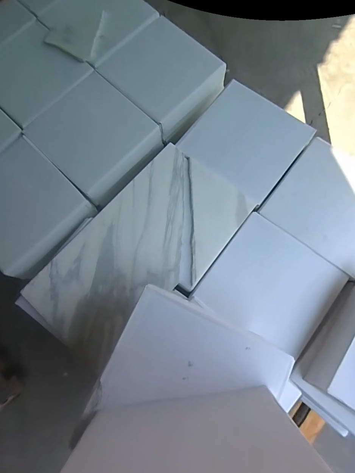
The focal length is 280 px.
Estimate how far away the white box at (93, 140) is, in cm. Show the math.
Edge pixels: (60, 99), (136, 174)
Actual span ≈ 35.8 cm
Apparent span = √((136 − 60)² + (174 − 99)²) = 107 px
Depth = focal length × actual span / apparent span = 280 × 35.8 / 107 = 93.7 cm
